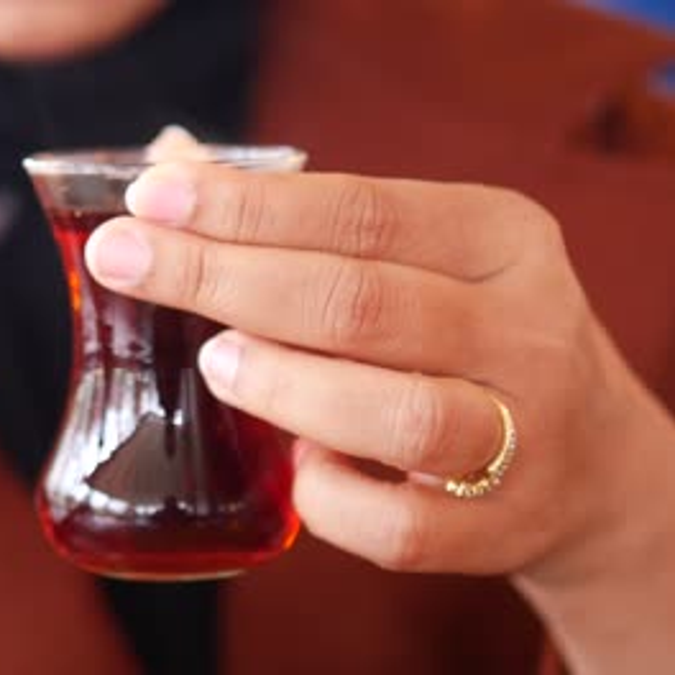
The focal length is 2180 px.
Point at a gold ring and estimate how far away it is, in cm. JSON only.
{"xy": [492, 466], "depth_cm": 43.6}
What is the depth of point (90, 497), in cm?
45.4
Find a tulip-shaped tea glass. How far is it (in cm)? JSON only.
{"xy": [149, 412], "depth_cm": 45.1}
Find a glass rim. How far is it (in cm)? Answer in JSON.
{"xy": [141, 162], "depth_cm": 44.2}
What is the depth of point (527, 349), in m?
0.43
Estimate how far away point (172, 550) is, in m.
0.45
